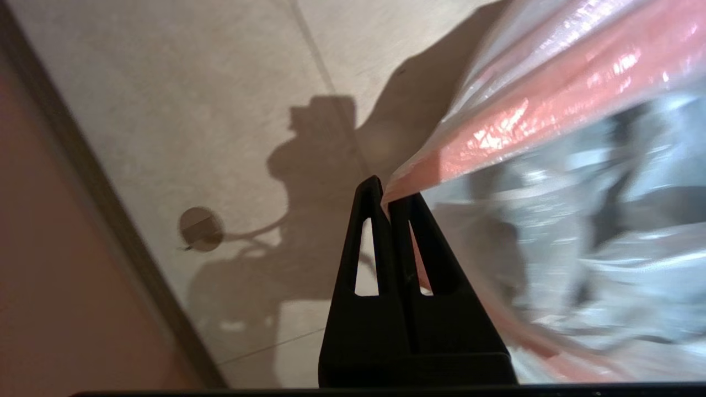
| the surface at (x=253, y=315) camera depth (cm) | 49.0 |
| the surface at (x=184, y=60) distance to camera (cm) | 42.9 |
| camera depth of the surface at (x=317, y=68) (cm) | 41.6 |
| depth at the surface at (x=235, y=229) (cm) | 46.5 |
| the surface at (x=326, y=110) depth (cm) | 42.4 |
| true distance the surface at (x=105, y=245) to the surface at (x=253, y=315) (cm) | 20.4 |
